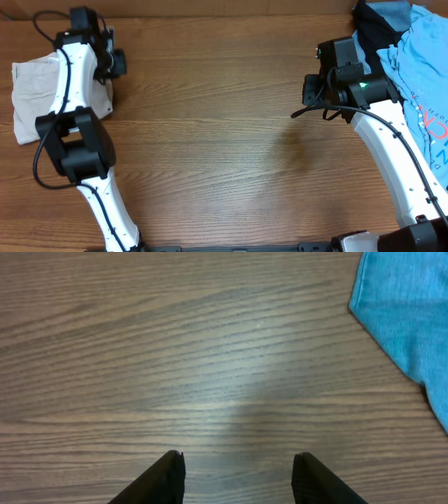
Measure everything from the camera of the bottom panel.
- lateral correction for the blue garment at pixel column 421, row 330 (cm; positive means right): 17.9
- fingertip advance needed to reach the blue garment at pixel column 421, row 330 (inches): 7.6
